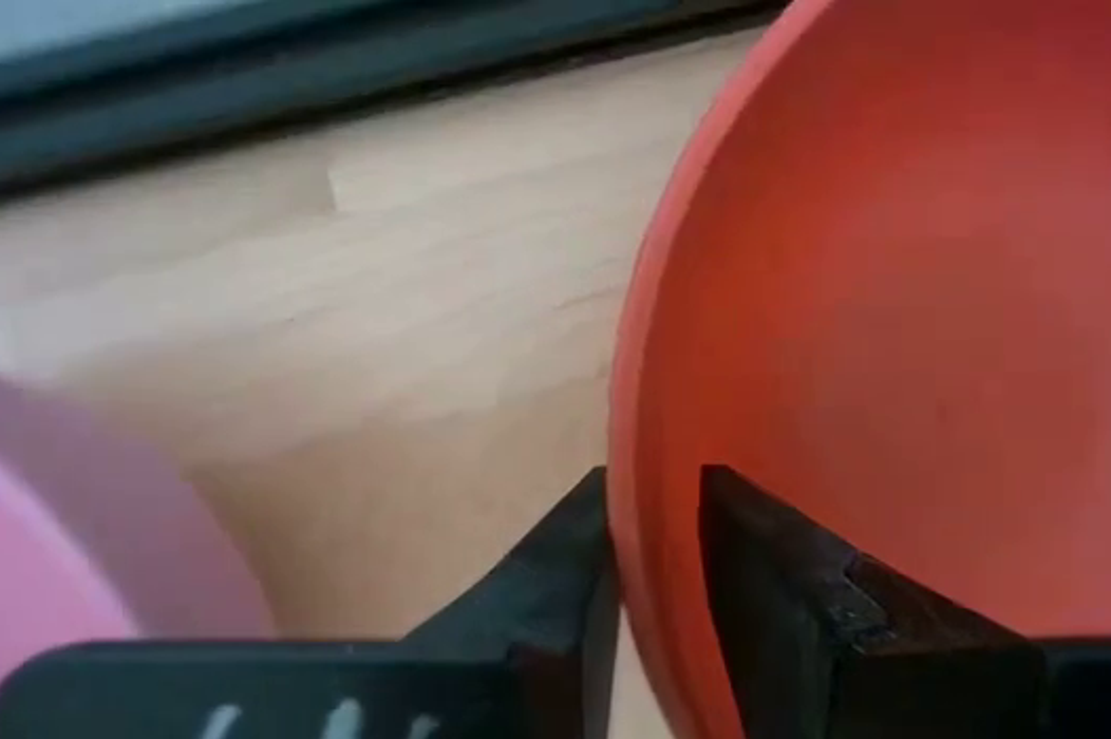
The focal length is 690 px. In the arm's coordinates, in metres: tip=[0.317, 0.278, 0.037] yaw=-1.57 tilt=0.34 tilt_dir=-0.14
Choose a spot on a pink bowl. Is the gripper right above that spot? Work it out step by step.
Pink bowl: at (79, 552)
Where the gripper would land: (640, 469)
Error right in the picture ≈ -0.071 m
Error up in the picture ≈ 0.001 m
Picture right, in the arm's axes = (cos(yaw), sin(yaw)) = (cos(-1.57), sin(-1.57)) = (0.001, -1.000)
Picture up, in the arm's axes = (-sin(yaw), cos(yaw)) = (1.000, 0.001)
Move = error right · picture right + error up · picture up = -0.071 · (0.001, -1.000) + 0.001 · (1.000, 0.001) = (0.001, 0.071) m
Goal = tip + move = (0.317, 0.278) + (0.001, 0.071) = (0.318, 0.349) m
Length of the move = √(0.001² + 0.071²) = 0.071 m
Lined up (within 0.02 m)? 0.071 ≥ 0.02, so no
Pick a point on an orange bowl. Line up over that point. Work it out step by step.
Orange bowl: at (947, 324)
Where the gripper would land: (640, 469)
Error right in the picture ≈ 0.059 m
Error up in the picture ≈ 0.031 m
Picture right, in the arm's axes = (cos(yaw), sin(yaw)) = (cos(-1.57), sin(-1.57)) = (0.001, -1.000)
Picture up, in the arm's axes = (-sin(yaw), cos(yaw)) = (1.000, 0.001)
Move = error right · picture right + error up · picture up = 0.059 · (0.001, -1.000) + 0.031 · (1.000, 0.001) = (0.031, -0.059) m
Goal = tip + move = (0.317, 0.278) + (0.031, -0.059) = (0.348, 0.219) m
Length of the move = √(0.031² + (-0.059)²) = 0.067 m
Already lined up (within 0.02 m)? 0.067 ≥ 0.02, so no
